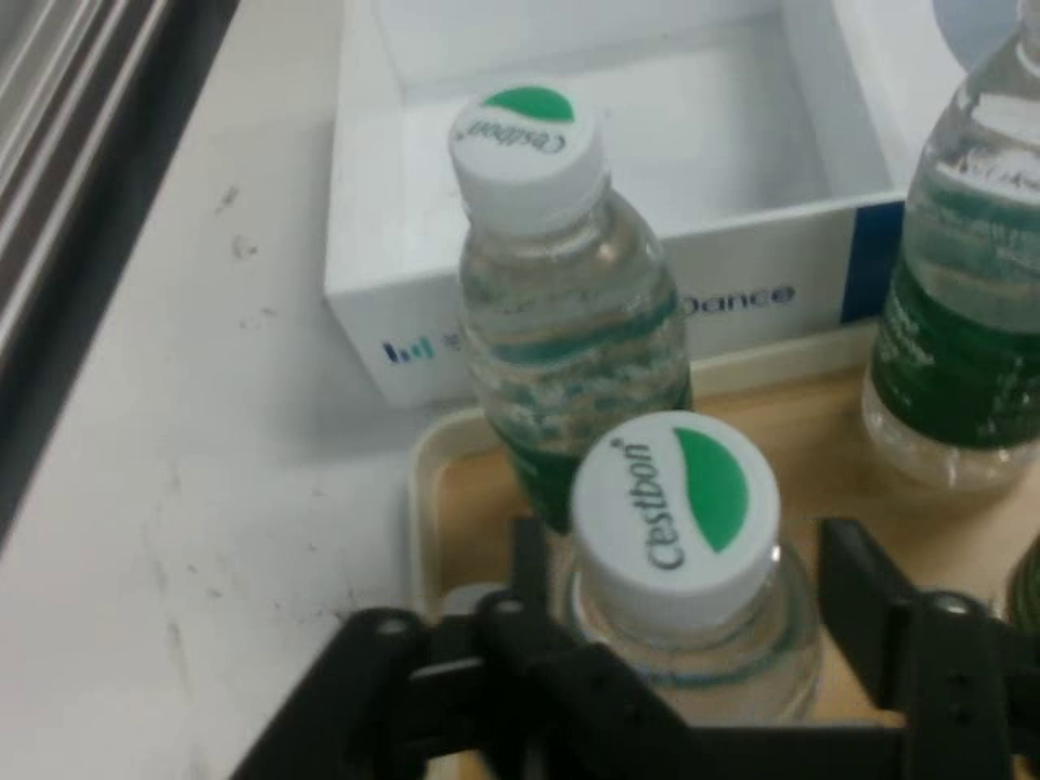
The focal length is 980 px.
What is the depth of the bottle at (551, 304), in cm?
24.4
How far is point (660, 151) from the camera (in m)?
0.446
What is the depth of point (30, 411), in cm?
62.4
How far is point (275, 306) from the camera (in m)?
0.446
